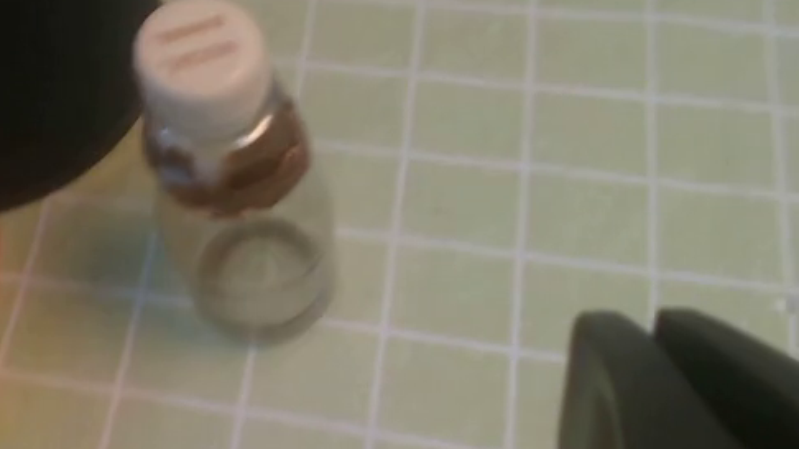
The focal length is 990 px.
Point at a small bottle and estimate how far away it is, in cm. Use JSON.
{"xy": [245, 201], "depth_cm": 28.0}
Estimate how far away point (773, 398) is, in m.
0.090
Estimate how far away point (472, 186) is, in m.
0.407
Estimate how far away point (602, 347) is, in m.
0.103
